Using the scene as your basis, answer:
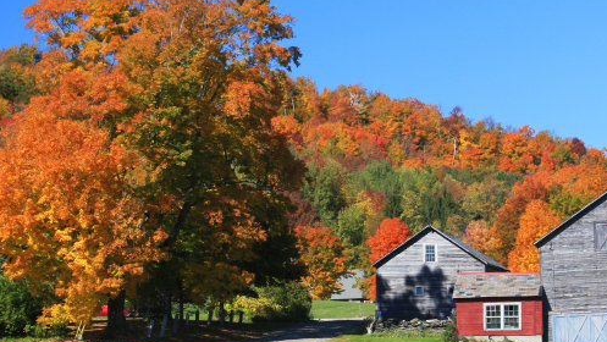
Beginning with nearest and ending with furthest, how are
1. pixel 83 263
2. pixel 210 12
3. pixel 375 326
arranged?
1. pixel 83 263
2. pixel 210 12
3. pixel 375 326

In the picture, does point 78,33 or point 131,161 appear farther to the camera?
point 78,33

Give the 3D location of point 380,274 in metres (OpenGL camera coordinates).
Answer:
(5.05, -6.78, -54.88)

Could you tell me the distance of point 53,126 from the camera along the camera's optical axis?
122 feet

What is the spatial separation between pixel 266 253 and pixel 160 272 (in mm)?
8324

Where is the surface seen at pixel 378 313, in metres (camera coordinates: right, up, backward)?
(4.83, -9.23, -54.10)

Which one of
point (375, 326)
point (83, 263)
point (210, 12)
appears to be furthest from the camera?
point (375, 326)

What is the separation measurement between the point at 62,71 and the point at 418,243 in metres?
24.9

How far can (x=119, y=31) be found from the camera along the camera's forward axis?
141ft

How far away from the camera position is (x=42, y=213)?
3528 cm

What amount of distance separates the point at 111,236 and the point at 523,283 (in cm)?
2180

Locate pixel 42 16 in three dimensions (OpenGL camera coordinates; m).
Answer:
(-13.56, 8.01, -44.40)

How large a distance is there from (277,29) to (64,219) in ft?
49.8

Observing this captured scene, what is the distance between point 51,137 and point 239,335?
62.8 ft

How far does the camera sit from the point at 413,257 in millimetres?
54486

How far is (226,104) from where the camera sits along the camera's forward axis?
3996 cm

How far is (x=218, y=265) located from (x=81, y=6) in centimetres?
1500

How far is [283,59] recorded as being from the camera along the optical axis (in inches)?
1718

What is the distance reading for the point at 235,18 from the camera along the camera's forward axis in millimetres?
42186

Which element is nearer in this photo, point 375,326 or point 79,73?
point 79,73

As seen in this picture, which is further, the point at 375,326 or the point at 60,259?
the point at 375,326

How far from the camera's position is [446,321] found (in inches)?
2064

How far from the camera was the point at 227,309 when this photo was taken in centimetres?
6102
